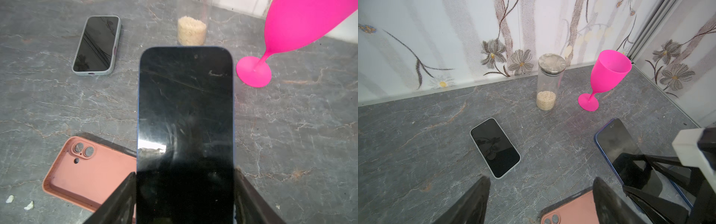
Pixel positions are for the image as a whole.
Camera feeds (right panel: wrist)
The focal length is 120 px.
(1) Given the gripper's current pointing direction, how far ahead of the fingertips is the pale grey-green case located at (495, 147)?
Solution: 7.5in.
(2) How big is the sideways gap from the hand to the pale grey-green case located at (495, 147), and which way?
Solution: Left by 4.5in.
